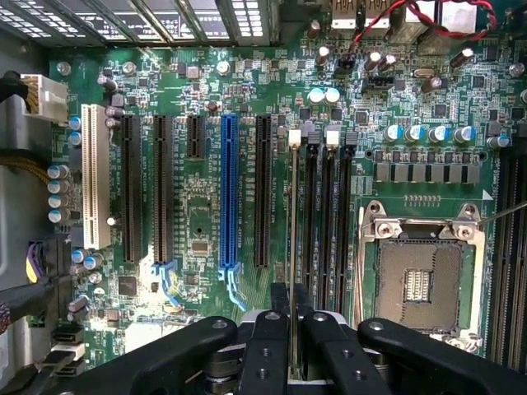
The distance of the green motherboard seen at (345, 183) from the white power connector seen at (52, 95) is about 0.17 m.
